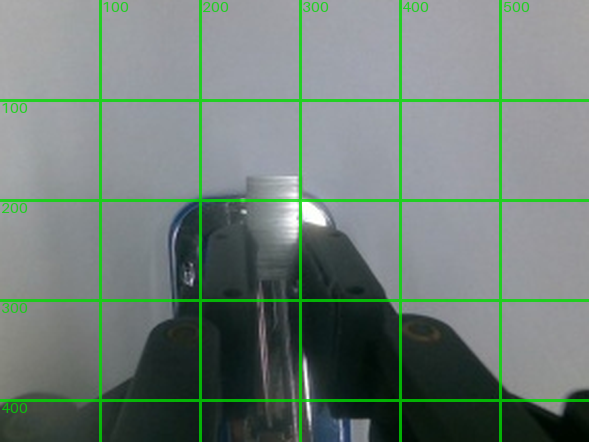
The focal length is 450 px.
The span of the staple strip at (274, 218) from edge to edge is one centimetre.
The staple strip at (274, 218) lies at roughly ten centimetres from the camera.
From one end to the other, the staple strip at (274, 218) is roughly two centimetres.
